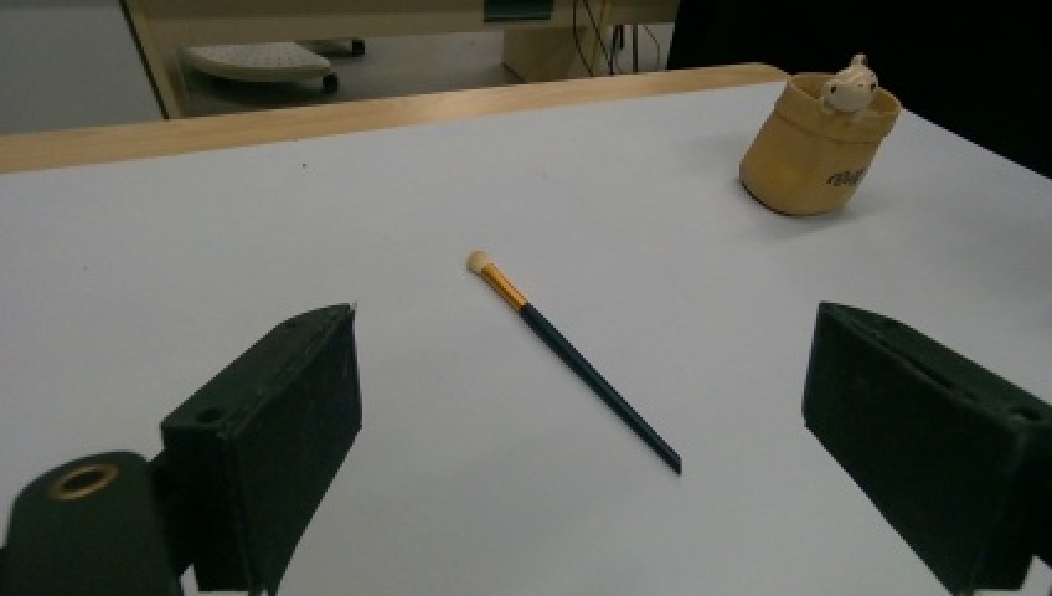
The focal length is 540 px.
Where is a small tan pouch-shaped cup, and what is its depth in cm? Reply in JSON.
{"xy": [810, 155], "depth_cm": 35.3}
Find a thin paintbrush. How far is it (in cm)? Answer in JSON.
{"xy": [480, 264], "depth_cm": 30.0}
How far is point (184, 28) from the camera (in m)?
1.16
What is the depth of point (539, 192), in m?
0.37
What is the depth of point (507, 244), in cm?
32.3
